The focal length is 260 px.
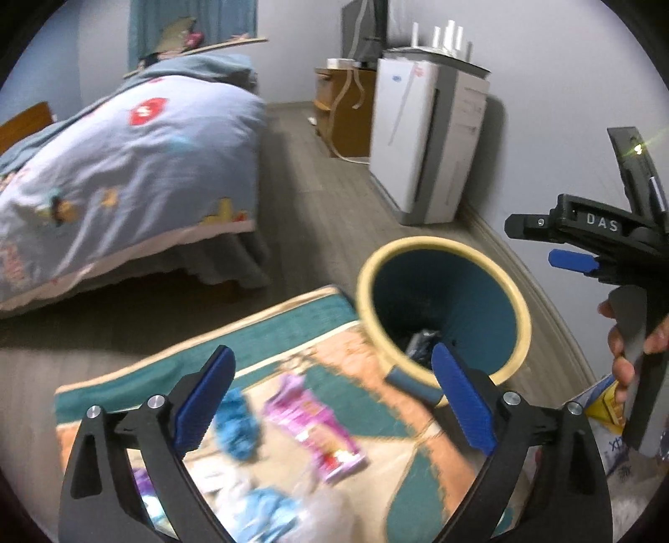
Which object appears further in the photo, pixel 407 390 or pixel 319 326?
pixel 319 326

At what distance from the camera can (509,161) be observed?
62.1cm

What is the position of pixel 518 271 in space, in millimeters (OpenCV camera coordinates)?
(586, -15, 670)

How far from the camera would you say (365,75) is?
953mm

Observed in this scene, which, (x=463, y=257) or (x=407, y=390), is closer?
(x=407, y=390)

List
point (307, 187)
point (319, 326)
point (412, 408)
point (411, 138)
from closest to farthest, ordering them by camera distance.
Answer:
point (412, 408), point (319, 326), point (411, 138), point (307, 187)

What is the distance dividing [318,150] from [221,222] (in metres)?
1.21

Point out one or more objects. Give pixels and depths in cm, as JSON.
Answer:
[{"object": "wooden cabinet", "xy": [347, 109], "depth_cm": 107.7}, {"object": "rug", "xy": [293, 330], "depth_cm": 31.4}, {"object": "bed", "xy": [126, 167], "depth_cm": 29.0}]

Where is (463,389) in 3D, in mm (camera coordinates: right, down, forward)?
(47, 42, 80)

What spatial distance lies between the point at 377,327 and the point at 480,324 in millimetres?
246

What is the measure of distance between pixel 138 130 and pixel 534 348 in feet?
3.36

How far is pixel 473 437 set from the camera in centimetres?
6.6

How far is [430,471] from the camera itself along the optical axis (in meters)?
0.20

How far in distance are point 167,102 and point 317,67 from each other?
8.837 ft

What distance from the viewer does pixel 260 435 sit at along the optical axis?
226mm

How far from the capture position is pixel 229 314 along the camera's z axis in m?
0.60

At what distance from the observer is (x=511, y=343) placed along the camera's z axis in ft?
0.98

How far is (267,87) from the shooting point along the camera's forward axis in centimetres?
218.8
